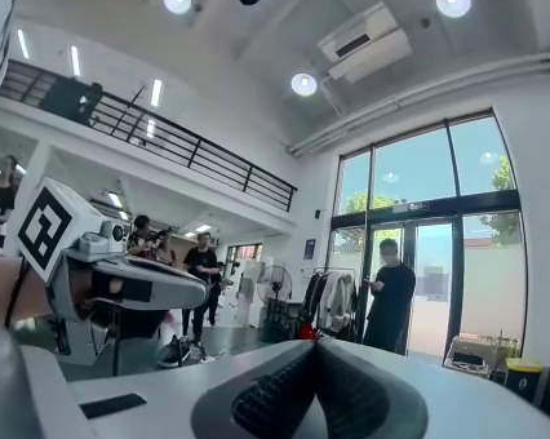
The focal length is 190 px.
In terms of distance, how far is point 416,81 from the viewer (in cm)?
344.7

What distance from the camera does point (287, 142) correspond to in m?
6.734

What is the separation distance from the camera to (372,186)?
14.943 ft

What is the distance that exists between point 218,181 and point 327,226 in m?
3.176

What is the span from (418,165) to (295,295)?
459.5 cm

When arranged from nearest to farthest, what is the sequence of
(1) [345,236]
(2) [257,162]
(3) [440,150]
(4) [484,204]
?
1. (4) [484,204]
2. (3) [440,150]
3. (1) [345,236]
4. (2) [257,162]

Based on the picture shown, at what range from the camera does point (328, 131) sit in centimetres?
545.6

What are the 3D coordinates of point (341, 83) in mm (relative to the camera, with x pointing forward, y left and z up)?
(4688, -1642, 3801)

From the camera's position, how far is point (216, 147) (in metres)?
5.364

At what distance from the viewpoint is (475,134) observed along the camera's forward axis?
8.721 ft

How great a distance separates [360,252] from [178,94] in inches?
253.65

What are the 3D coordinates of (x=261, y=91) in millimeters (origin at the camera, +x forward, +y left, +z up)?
(5689, 538, 3966)

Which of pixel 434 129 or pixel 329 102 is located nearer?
pixel 434 129

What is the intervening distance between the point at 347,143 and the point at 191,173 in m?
4.315

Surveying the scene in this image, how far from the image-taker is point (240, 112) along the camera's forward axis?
232.21 inches

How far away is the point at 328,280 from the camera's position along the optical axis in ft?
12.953

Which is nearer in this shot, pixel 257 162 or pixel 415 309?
pixel 415 309

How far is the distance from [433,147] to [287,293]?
5328 millimetres

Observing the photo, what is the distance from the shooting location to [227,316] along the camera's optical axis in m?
5.815

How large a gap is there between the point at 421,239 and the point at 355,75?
13.940 ft

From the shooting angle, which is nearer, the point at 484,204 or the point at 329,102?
the point at 484,204

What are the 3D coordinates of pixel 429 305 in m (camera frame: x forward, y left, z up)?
(2.593, -2.726, -1.507)

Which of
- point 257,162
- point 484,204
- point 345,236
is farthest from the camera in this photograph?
point 257,162
